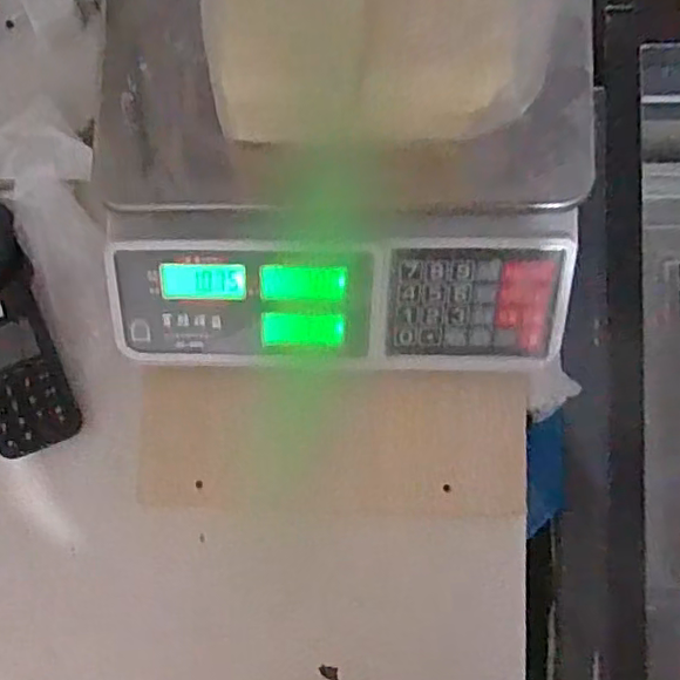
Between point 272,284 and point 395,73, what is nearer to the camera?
point 395,73

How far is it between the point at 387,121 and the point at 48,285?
0.297 m

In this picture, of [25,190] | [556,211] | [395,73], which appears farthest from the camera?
[25,190]

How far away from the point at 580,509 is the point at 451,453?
134mm

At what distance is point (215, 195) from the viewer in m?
0.494

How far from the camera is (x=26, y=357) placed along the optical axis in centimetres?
53.9

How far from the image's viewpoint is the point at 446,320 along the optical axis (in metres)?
0.513

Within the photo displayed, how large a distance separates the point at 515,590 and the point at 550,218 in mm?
275

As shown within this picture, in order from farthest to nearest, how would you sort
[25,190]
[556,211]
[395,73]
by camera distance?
[25,190] → [556,211] → [395,73]

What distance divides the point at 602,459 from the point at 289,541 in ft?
0.872

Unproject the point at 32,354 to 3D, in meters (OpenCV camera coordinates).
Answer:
(-0.248, 0.012, 0.540)

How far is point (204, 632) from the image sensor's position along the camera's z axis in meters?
0.512

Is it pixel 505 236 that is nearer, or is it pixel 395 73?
pixel 395 73

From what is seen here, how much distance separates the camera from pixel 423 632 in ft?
1.703

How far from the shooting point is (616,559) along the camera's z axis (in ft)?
1.877

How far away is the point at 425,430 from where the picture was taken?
0.529 m

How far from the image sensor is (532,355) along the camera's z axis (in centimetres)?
52.1

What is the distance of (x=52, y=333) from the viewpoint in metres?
0.545

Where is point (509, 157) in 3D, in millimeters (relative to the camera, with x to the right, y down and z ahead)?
(104, -111, 473)

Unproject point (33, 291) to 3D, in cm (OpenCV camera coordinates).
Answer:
(-24.8, -3.8, 55.1)

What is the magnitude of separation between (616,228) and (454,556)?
31.2 cm

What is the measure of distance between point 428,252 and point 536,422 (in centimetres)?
18.7
